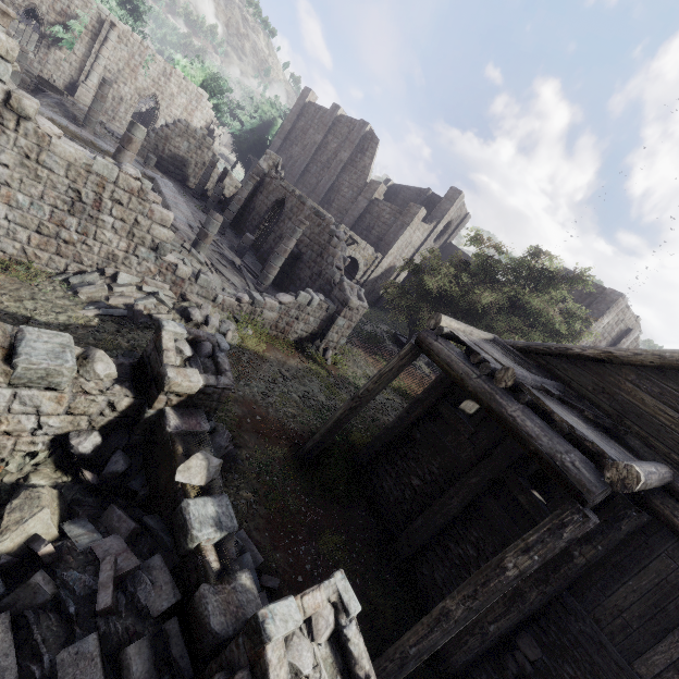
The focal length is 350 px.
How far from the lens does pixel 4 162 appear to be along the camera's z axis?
801 cm

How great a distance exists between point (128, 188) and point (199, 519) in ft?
29.3

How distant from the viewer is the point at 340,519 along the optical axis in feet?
28.2

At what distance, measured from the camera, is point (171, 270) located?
37.2 ft

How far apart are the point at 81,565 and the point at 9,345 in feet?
10.2

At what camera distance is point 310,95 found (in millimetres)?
37798

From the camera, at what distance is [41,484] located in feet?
17.5

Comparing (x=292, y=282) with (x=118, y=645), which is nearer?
(x=118, y=645)

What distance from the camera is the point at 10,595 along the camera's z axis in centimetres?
391

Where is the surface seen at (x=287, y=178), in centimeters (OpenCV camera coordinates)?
(-563, -1751, 3800)

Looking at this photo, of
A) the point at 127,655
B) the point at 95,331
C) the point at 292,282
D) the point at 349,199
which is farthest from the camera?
the point at 349,199

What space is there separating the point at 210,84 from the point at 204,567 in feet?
138

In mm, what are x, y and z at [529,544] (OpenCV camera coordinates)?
(2880, 3108, 5264)

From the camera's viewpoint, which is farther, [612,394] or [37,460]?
[612,394]

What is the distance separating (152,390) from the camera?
6039 mm

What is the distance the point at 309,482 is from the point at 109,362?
5539mm

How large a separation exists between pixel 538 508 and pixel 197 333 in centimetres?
779

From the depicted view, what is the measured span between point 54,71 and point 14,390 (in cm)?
3574

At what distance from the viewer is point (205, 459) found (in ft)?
18.6

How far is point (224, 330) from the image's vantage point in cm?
1228

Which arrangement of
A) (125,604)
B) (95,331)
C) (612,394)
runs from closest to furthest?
(125,604) → (612,394) → (95,331)

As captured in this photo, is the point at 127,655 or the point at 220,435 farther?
the point at 220,435

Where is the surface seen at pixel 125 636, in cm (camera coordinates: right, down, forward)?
(-253, 351, 412)
